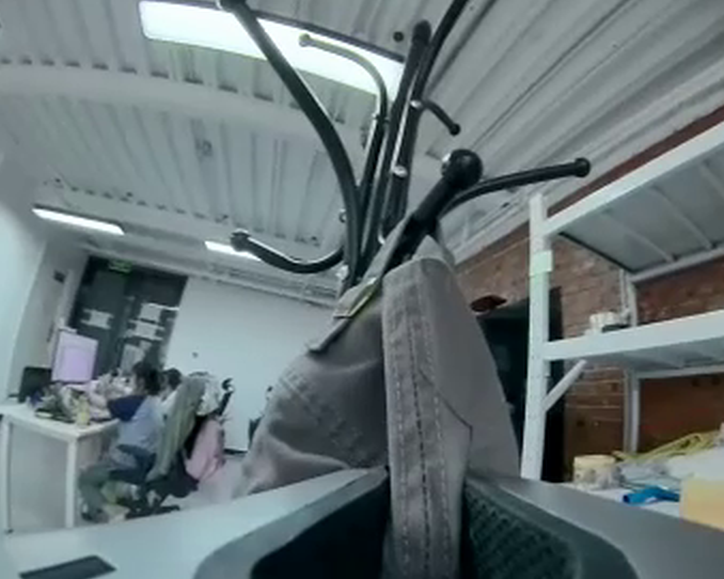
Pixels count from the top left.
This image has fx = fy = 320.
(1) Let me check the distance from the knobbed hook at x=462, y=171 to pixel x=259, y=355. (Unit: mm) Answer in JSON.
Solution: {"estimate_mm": 5038}
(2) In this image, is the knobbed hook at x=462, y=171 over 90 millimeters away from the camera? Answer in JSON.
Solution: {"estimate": true}
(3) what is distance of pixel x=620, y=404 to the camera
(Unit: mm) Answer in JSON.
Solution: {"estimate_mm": 1012}
